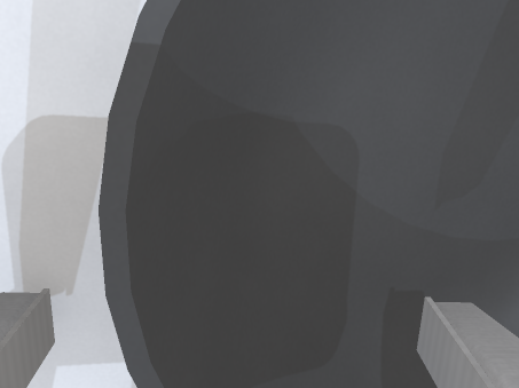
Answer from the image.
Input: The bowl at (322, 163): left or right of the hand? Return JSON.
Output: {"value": "right"}
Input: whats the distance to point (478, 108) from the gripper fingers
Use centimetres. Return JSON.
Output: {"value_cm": 6.3}
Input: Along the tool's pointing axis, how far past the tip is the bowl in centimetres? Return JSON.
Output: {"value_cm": 1.1}
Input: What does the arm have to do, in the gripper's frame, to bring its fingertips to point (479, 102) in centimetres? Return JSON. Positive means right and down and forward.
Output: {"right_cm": 4.8, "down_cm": -3.7, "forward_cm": 1.8}
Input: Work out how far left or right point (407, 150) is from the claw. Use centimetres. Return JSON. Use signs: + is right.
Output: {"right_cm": 3.3}
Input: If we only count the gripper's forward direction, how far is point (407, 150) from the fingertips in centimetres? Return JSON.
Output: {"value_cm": 1.5}
